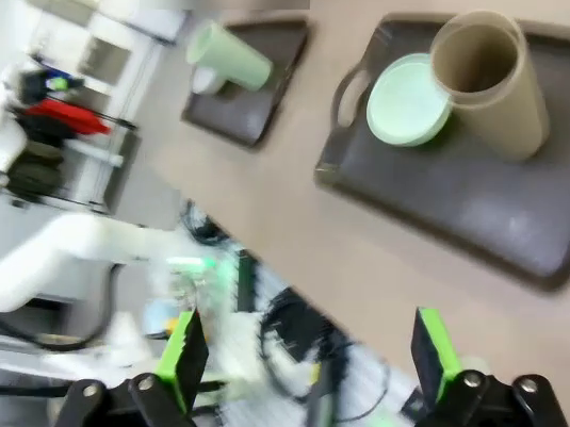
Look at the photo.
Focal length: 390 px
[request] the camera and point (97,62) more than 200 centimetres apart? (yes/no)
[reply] yes
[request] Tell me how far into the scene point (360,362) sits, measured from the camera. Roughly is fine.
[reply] 64 centimetres
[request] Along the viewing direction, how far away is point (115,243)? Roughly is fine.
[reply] 87 centimetres
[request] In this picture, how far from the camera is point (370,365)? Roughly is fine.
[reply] 62 centimetres
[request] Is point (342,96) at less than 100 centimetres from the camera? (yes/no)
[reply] yes
